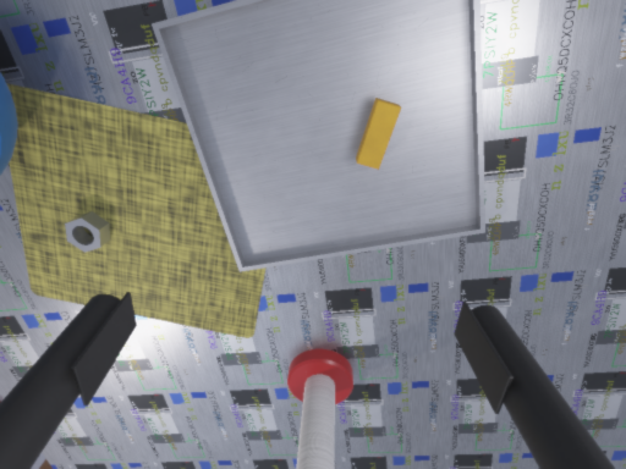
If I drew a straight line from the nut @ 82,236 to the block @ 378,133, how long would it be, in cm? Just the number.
35.6
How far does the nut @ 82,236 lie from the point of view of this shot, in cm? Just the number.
43.5
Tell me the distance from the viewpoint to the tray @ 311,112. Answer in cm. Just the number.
36.3
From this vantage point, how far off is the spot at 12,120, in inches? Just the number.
13.4
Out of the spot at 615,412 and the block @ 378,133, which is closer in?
block @ 378,133
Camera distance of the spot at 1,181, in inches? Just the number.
16.6
